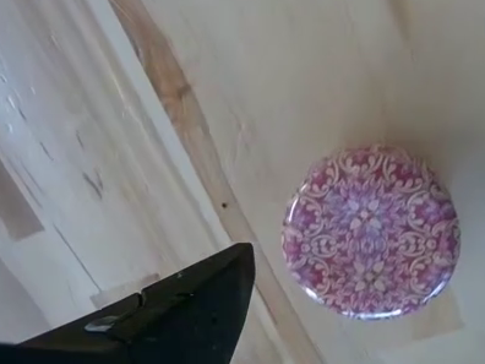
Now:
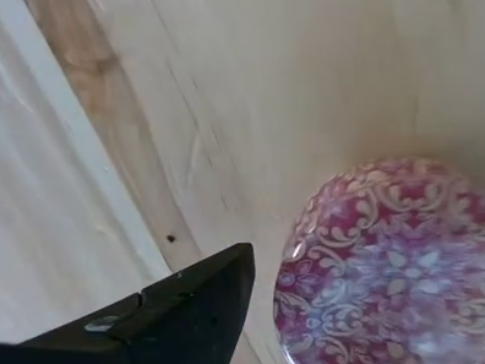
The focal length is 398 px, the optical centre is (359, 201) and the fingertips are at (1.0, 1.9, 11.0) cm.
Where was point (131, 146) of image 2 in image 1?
[199, 143]
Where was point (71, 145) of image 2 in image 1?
[163, 144]
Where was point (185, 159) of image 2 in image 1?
[233, 150]
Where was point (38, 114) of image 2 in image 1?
[142, 123]
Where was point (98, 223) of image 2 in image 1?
[180, 198]
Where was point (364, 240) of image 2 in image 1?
[331, 192]
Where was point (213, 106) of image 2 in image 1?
[249, 112]
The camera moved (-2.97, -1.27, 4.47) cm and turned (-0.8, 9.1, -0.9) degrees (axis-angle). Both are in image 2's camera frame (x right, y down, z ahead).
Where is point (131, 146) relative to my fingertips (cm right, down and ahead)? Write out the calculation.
Match in image 1: (199, 143)
Lens distortion: small
Corrected for the turn = (199, 143) rotated by (0.8, -9.1, 0.9) degrees = (120, 129)
Shift in y = 129 - 146 = -17 px
Pixels from centre = 129 - 201 = -72 px
Depth = (focal length * move down - pixels from centre * move ahead) / shift = (398 * (-1.27) - (-72) * 4.47) / (-17) = (-505.46 - (-321.84)) / (-17) = -183.62 / (-17) = 10.8 cm
Right of the camera = (x - centre x) * depth / focal length = (131 - 359) * 10.8 / 398 = -6.2 cm
Down from the camera = (y - centre y) * depth / focal length = (146 - 201) * 10.8 / 398 = -1.5 cm
From the fingertips = (right, down, depth) - fingertips = (-6.2, -1.5, 10.8) - (1.0, 1.9, 11.0) = (-7.2, -3.4, -0.2) cm
Would closing now pinch that exact spot? no
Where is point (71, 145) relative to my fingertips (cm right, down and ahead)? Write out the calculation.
Match in image 1: (163, 144)
Lens distortion: small
Corrected for the turn = (163, 144) rotated by (0.8, -9.1, 0.9) degrees = (78, 128)
Shift in y = 128 - 145 = -17 px
Pixels from centre = 128 - 201 = -73 px
Depth = (focal length * move down - pixels from centre * move ahead) / shift = (398 * (-1.27) - (-73) * 4.47) / (-17) = (-505.46 - (-326.31)) / (-17) = -179.15 / (-17) = 10.5 cm
Right of the camera = (x - centre x) * depth / focal length = (71 - 359) * 10.5 / 398 = -7.6 cm
Down from the camera = (y - centre y) * depth / focal length = (145 - 201) * 10.5 / 398 = -1.5 cm
From the fingertips = (right, down, depth) - fingertips = (-7.6, -1.5, 10.5) - (1.0, 1.9, 11.0) = (-8.6, -3.4, -0.5) cm
Would closing now pinch that exact spot? no
